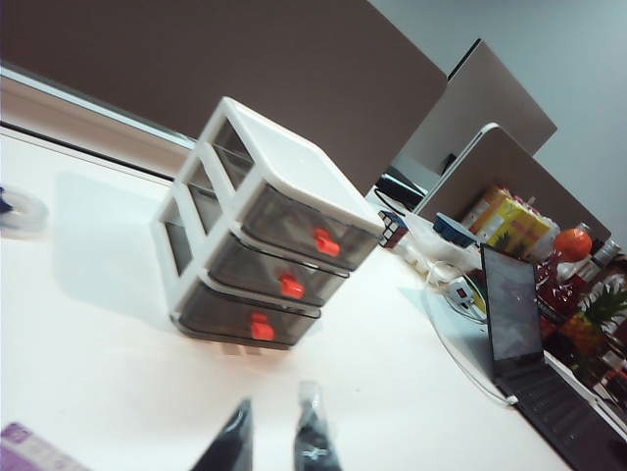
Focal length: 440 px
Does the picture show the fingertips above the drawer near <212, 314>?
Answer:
No.
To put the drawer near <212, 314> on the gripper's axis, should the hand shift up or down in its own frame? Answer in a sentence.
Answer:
Move the gripper down.
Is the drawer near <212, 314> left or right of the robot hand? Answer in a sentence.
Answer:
For the drawer near <212, 314>, it's left.
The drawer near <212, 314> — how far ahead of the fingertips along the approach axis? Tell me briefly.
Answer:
Approximately 22.6 centimeters.
